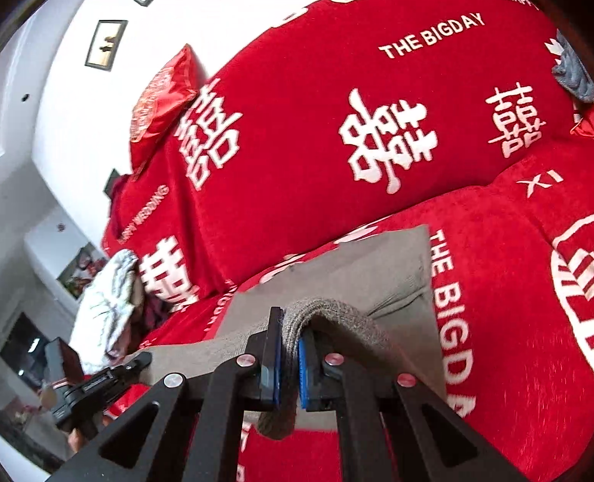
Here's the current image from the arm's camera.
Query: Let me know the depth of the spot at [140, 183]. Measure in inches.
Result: Around 27.8 inches.
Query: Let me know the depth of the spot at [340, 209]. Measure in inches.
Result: Around 19.1 inches.
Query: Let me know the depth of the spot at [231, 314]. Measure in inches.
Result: Around 18.9 inches.
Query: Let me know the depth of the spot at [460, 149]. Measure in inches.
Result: Around 14.1 inches.
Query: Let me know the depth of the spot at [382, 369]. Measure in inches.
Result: Around 4.4 inches.
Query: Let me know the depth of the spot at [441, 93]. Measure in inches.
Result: Around 13.0 inches.
